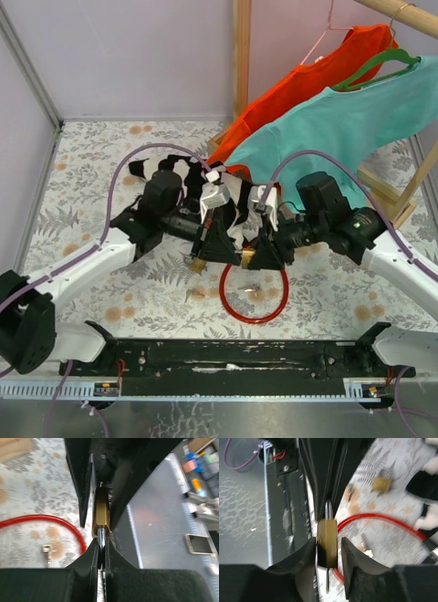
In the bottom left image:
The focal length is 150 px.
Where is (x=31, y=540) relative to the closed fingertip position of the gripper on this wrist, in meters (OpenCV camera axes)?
(-0.160, 0.023, 0.158)

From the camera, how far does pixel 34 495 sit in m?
0.35

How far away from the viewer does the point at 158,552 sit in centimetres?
48.6

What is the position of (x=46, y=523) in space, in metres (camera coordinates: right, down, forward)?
(-0.147, 0.008, 0.340)

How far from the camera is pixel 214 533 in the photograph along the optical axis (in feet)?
2.75

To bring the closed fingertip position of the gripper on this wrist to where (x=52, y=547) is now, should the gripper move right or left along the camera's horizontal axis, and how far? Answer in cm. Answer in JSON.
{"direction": "left", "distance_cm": 12.0}

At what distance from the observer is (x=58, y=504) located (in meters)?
0.38

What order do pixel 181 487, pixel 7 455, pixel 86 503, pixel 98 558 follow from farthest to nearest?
1. pixel 181 487
2. pixel 7 455
3. pixel 86 503
4. pixel 98 558

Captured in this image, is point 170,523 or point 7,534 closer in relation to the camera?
point 7,534

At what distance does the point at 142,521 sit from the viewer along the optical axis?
0.51m

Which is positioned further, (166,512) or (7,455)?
(166,512)

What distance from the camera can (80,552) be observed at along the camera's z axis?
352 mm

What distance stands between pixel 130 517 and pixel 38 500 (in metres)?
0.28

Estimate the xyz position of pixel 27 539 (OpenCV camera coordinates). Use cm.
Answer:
(-17.4, 4.1, 30.4)

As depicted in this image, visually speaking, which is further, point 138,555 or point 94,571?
point 138,555

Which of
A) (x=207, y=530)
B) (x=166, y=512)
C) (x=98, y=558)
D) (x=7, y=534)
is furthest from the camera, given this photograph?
(x=207, y=530)

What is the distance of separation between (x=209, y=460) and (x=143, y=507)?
357.1 cm

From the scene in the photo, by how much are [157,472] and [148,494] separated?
182 millimetres

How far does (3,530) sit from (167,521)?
529mm

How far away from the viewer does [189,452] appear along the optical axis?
11.307 feet

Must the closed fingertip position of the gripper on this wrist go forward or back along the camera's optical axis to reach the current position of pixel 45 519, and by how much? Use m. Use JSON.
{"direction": "forward", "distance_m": 0.188}

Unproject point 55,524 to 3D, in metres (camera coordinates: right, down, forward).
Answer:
(-0.130, 0.011, 0.349)

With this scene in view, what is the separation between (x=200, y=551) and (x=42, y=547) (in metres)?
0.59

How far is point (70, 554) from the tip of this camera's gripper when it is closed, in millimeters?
215

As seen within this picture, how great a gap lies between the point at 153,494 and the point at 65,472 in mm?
359

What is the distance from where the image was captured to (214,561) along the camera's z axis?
25.32 inches

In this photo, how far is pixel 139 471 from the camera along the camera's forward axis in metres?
0.11
